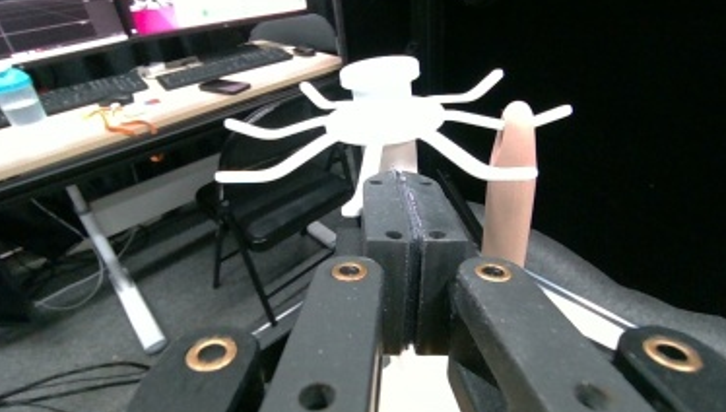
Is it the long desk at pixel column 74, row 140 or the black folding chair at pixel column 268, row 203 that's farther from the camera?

The black folding chair

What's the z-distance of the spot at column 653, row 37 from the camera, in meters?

0.94 meters

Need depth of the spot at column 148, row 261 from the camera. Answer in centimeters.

184 centimeters

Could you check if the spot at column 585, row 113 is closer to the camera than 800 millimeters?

No

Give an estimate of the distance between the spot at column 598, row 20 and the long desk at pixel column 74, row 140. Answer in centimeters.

130 centimeters

